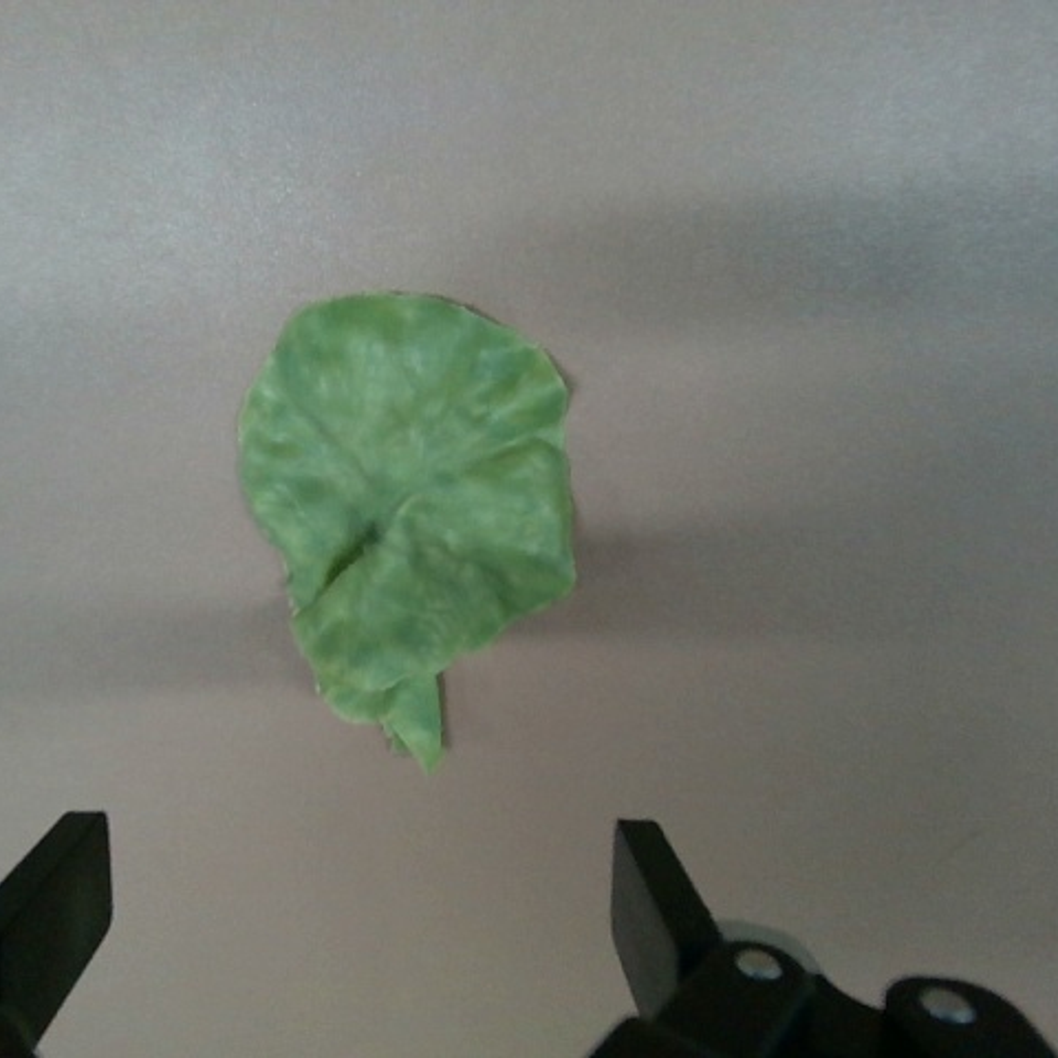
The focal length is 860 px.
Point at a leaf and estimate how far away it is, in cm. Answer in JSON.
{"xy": [404, 519], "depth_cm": 25.5}
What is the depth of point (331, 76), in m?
0.224
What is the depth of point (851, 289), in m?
0.232
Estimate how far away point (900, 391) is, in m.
0.240
